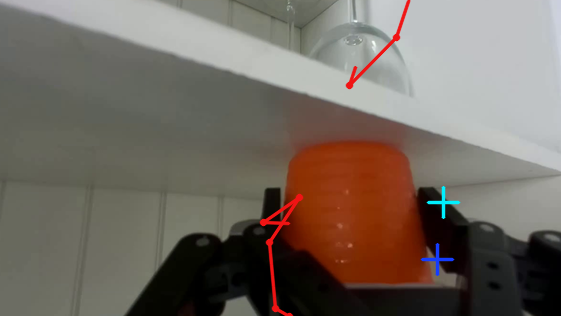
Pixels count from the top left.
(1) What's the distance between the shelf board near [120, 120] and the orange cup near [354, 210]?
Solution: 3.8 inches
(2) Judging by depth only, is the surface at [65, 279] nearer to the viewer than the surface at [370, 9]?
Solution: yes
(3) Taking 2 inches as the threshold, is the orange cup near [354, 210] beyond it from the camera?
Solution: yes
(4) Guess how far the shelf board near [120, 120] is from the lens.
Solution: 5.3 inches
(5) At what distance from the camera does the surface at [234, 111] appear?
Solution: 4.8 inches
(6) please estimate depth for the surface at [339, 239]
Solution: 5.2 inches
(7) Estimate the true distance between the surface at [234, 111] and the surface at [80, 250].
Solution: 10.7 inches
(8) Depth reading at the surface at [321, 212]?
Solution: 5.5 inches
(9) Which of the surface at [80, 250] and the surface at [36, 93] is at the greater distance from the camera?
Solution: the surface at [80, 250]
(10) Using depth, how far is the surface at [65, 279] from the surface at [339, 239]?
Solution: 11.0 inches
